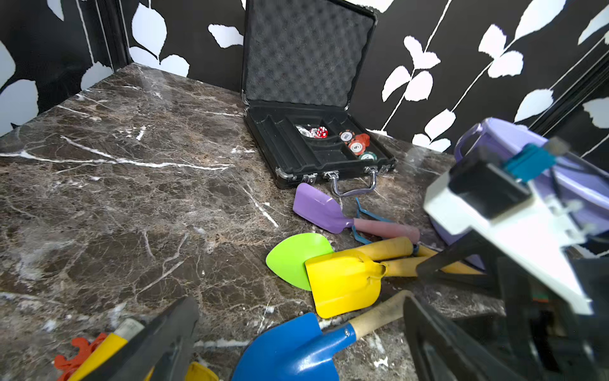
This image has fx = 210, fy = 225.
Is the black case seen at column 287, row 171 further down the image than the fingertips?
no
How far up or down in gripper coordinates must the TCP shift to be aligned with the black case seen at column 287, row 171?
down by 4.5 centimeters
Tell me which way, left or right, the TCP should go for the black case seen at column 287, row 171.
left
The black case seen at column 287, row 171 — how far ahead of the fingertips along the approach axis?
24.5 centimeters
